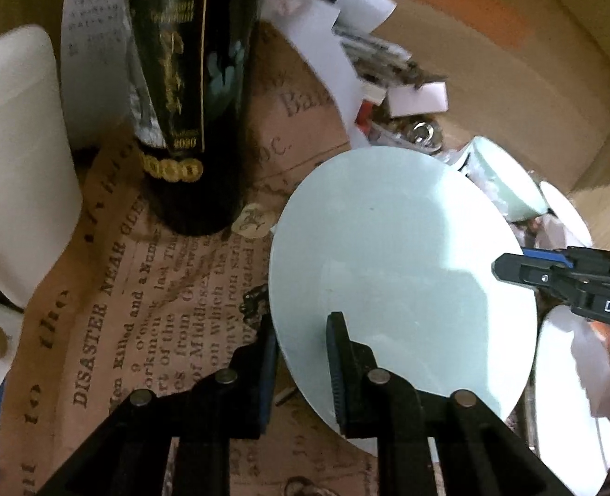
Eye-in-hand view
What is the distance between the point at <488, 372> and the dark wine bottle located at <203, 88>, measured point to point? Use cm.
22.3 cm
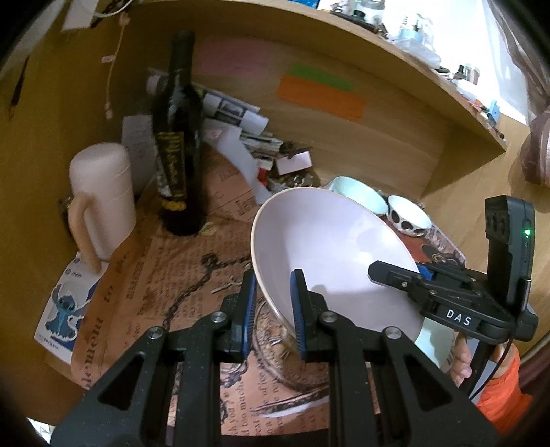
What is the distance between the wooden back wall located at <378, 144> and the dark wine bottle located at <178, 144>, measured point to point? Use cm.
50.6 cm
